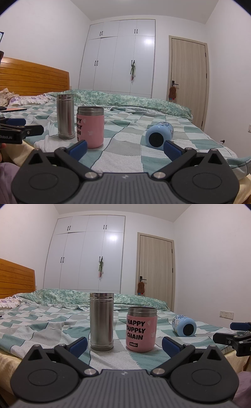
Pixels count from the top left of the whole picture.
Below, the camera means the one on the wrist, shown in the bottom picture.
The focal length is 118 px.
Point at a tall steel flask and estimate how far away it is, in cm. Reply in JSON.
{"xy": [101, 321], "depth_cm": 28.4}
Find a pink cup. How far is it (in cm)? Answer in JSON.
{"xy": [141, 329], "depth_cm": 27.7}
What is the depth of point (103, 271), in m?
2.271
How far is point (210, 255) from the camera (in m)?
1.378
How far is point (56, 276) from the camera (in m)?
2.148
